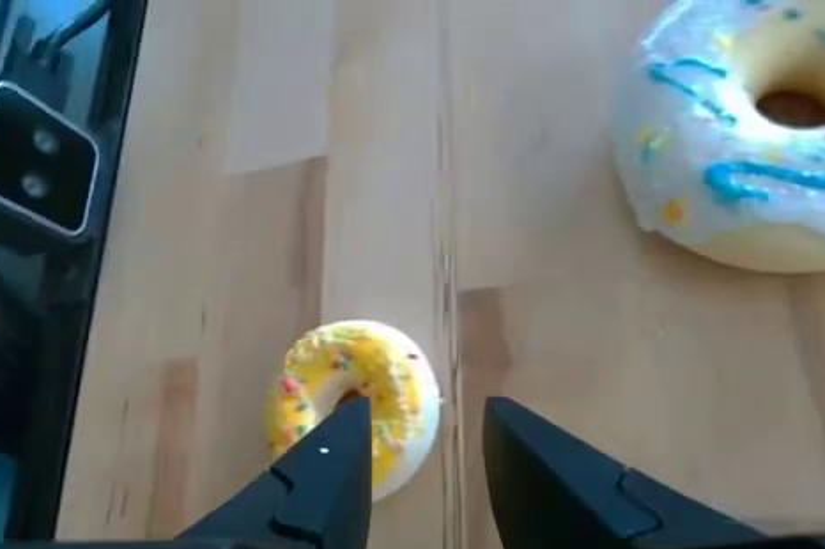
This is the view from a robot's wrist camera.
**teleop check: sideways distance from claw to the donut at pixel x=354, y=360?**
Left 17 mm

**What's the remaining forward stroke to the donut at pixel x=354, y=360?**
Roughly 46 mm

